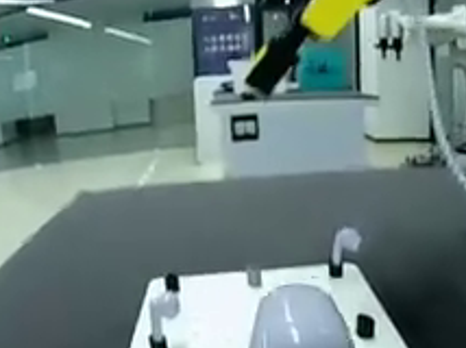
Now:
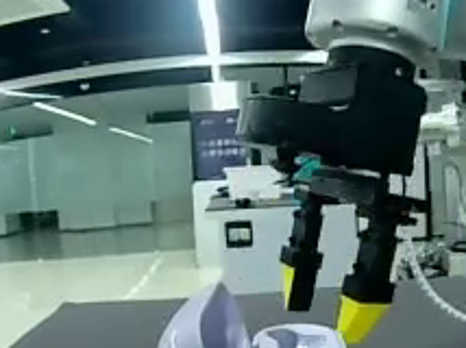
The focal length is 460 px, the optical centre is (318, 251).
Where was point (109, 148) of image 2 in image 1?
[106, 49]
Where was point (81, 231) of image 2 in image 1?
[79, 134]
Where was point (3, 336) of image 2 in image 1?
[4, 242]
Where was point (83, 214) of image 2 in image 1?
[81, 116]
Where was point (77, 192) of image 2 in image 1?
[74, 95]
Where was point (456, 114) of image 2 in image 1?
out of view
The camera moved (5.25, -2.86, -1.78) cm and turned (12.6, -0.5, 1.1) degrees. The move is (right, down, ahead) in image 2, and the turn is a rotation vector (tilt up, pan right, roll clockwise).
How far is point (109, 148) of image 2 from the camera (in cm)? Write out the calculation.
In image 1: (106, 49)
Lens distortion: too large to triangulate
Depth: about 476.2 cm
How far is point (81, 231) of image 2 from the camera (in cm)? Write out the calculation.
In image 1: (79, 134)
Lens distortion: too large to triangulate
Depth: about 474.9 cm
